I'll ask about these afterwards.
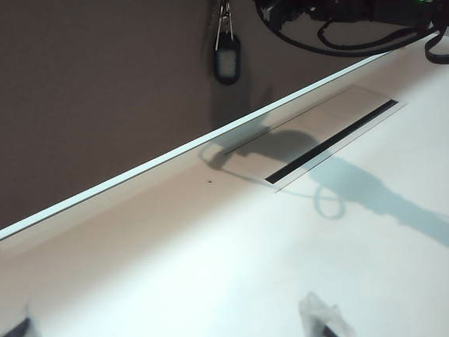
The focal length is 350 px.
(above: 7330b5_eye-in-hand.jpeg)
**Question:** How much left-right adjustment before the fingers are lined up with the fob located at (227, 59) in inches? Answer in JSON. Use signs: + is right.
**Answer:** {"right_in": 1.4}

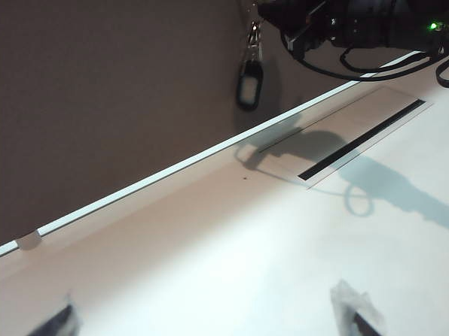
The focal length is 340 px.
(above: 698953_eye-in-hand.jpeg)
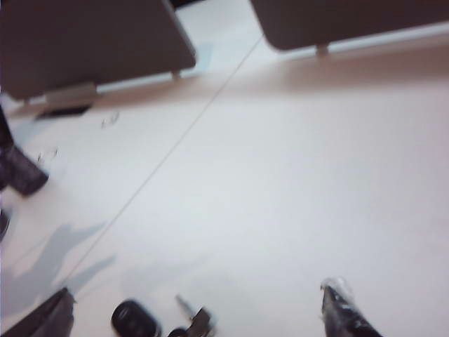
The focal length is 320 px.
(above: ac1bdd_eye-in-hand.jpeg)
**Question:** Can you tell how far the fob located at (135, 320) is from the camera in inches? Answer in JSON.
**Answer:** {"result_in": 13.1}

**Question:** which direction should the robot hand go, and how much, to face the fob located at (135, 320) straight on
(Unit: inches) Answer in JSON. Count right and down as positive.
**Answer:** {"right_in": -3.6, "down_in": 9.0}

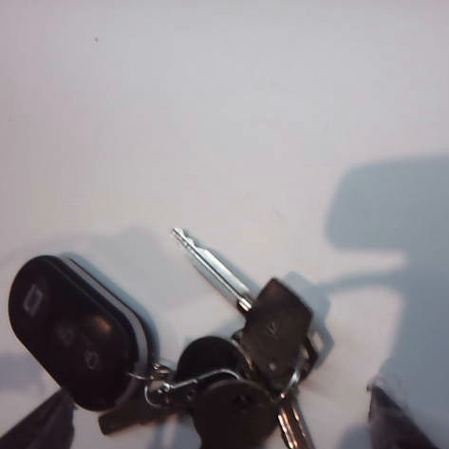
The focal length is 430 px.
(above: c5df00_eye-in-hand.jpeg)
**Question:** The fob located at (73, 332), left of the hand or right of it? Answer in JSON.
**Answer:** {"result": "left"}

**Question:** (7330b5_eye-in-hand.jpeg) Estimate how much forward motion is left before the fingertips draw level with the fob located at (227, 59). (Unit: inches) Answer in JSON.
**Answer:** {"result_in": 17.3}

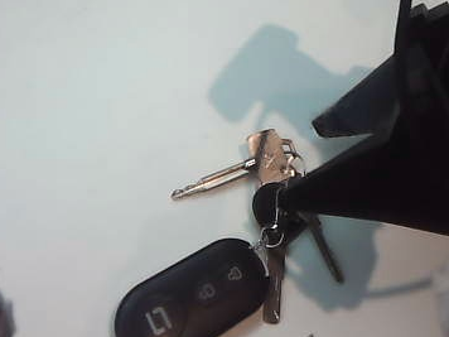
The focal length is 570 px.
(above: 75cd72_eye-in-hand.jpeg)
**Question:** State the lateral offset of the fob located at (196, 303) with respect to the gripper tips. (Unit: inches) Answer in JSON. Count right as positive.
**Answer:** {"right_in": -1.0}

